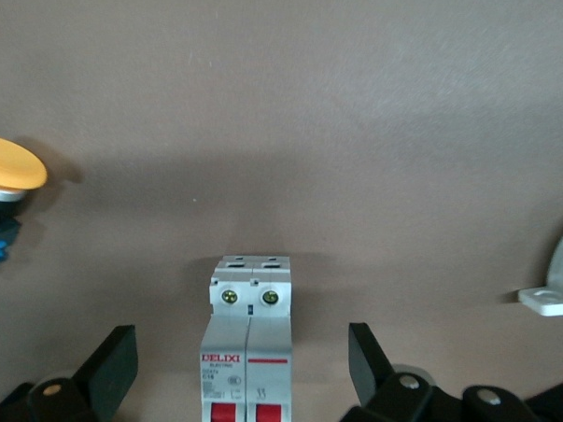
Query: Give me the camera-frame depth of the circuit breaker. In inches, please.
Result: approximately 5.6 inches
